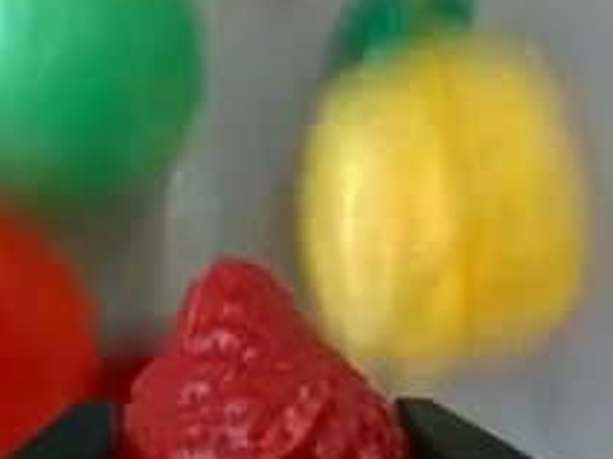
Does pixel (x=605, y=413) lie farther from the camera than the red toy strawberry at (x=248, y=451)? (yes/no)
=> Yes.
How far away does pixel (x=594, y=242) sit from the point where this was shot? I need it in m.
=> 0.209
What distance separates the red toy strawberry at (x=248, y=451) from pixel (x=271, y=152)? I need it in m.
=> 0.121
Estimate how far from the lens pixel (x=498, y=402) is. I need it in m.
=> 0.198
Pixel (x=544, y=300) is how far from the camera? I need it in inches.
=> 6.4
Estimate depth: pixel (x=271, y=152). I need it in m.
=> 0.201
